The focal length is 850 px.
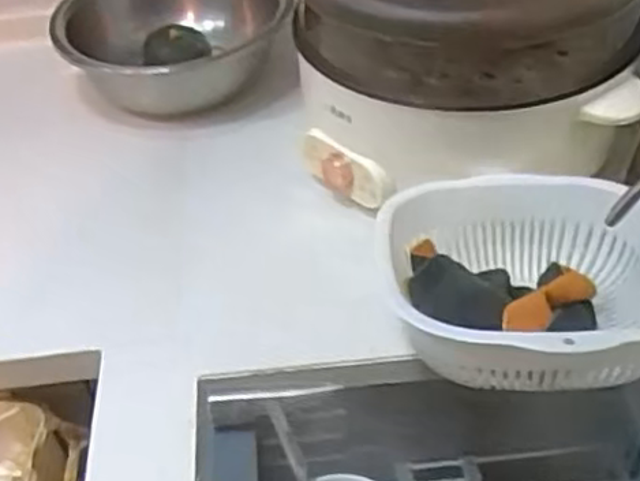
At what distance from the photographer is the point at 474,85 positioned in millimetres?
807

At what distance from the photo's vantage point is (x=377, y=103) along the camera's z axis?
0.777m

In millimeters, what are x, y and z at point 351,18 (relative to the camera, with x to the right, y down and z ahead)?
(27, -197, 761)

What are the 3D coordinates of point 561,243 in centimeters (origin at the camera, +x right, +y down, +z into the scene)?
(23.1, 0.3, 82.8)

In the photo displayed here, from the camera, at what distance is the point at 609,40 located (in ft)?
2.525

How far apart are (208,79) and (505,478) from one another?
0.531m

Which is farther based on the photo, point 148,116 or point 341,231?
point 148,116

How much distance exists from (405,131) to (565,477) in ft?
1.110

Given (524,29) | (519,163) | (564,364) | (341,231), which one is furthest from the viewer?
(341,231)

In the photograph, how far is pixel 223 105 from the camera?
104.5 cm

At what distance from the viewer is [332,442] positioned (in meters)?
0.734

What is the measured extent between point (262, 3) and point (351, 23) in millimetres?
365

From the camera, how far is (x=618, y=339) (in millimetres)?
596

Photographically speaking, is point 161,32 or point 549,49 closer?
point 549,49

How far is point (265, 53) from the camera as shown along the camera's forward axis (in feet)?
3.607

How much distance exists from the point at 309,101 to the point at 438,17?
18.0 cm

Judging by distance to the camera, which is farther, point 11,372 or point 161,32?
point 161,32

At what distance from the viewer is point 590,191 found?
2.627ft

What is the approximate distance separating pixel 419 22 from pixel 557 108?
146mm

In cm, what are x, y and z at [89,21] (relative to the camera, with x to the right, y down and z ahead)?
(-28.8, -27.3, 104.9)

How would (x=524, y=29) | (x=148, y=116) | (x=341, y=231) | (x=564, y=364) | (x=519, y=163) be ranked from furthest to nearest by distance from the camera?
(x=148, y=116) → (x=341, y=231) → (x=519, y=163) → (x=524, y=29) → (x=564, y=364)

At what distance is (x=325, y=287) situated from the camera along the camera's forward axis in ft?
3.114

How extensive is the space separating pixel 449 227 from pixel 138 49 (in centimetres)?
48.7
